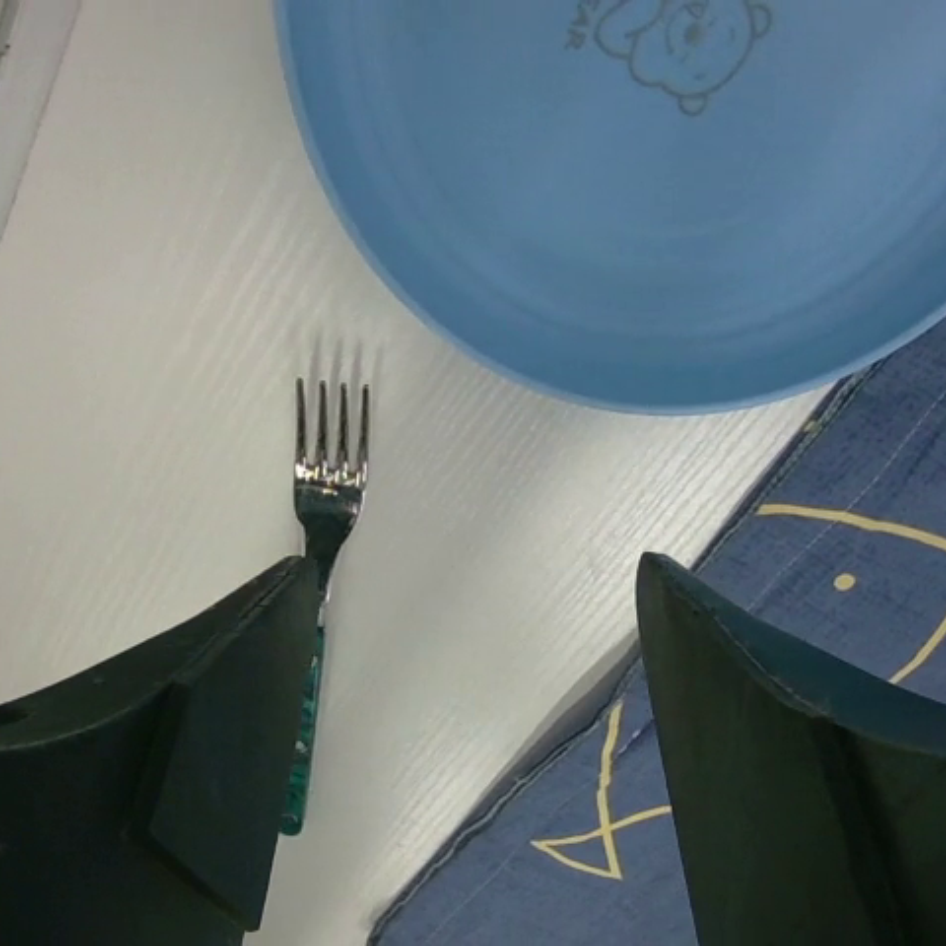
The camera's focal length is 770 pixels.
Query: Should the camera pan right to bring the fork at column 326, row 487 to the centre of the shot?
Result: No
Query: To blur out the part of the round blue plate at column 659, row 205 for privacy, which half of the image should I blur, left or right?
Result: Right
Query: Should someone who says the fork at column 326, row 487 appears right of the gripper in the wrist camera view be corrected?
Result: Yes
